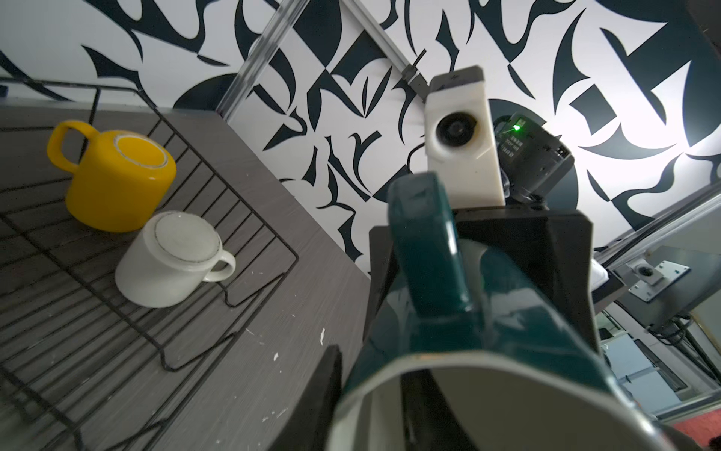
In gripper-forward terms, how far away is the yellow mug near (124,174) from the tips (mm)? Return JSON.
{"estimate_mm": 212}
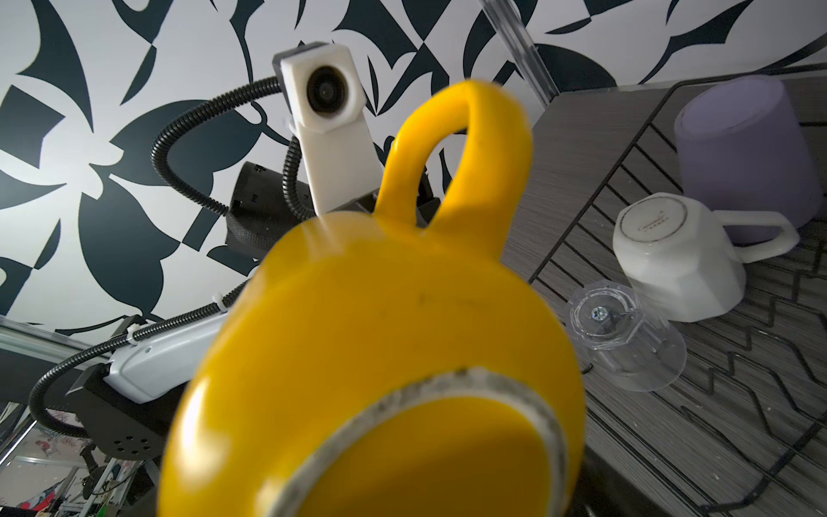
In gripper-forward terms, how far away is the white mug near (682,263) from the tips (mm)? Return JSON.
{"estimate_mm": 145}
